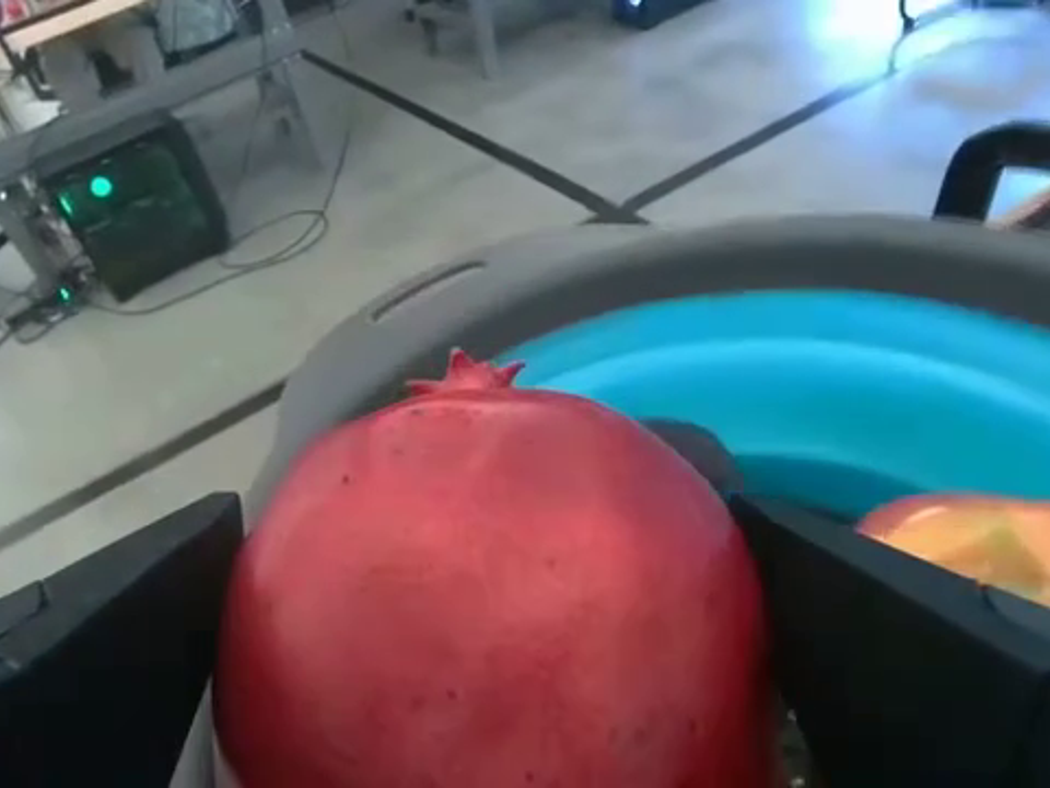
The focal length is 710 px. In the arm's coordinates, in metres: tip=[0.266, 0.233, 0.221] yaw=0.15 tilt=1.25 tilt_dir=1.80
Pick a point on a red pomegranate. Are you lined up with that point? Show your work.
Red pomegranate: pixel (482, 581)
Where the gripper would land if lowered straight down: (499, 525)
Error right in the picture: about 0.000 m
Error up in the picture: about -0.026 m
Picture right, in the arm's axes = (cos(yaw), sin(yaw)) = (cos(0.15), sin(0.15)) = (0.989, 0.149)
Picture up, in the arm's axes = (-sin(yaw), cos(yaw)) = (-0.149, 0.989)
Move = error right * picture right + error up * picture up = 0.000 * (0.989, 0.149) + (-0.026) * (-0.149, 0.989) = (0.004, -0.026) m
Goal = tip + move = (0.266, 0.233) + (0.004, -0.026) = (0.270, 0.207) m
Distance to move = sqrt(0.004^2 + (-0.026)^2) = 0.026 m
Lined up (within 0.02 m)? 0.026 >= 0.02, so no
